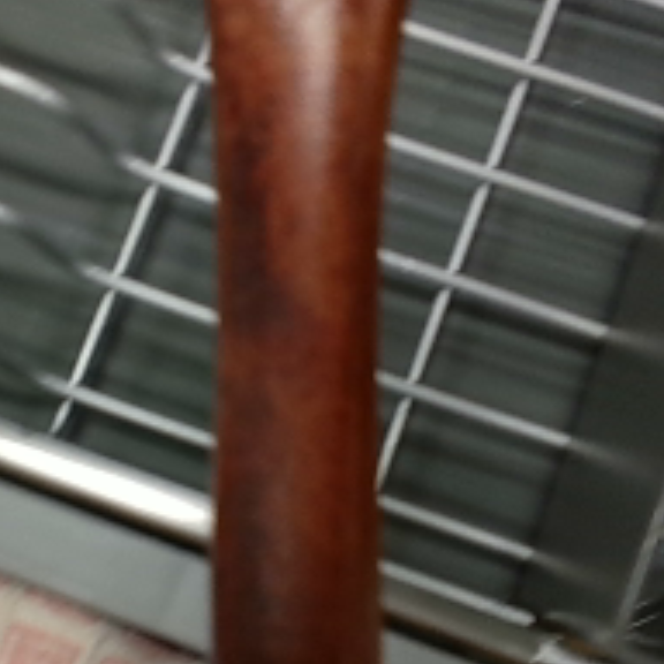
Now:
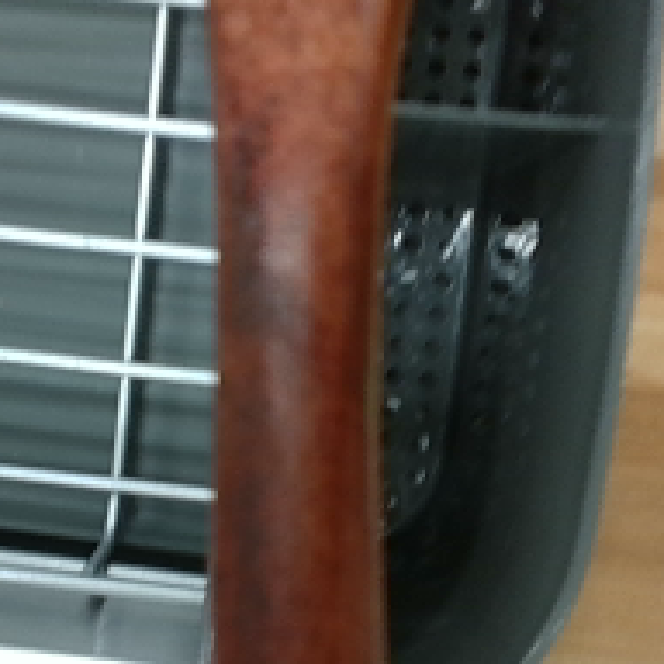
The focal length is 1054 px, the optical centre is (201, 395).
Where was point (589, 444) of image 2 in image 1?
out of view
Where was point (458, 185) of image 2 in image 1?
out of view
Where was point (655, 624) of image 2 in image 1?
out of view
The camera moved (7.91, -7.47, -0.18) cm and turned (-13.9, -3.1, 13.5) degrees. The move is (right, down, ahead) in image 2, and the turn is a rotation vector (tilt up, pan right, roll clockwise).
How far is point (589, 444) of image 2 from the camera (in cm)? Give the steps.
Match in image 1: out of view, so can't triangulate
Estimated depth ≈ 15.4 cm
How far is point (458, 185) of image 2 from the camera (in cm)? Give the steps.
Match in image 1: out of view, so can't triangulate
Estimated depth ≈ 24.4 cm
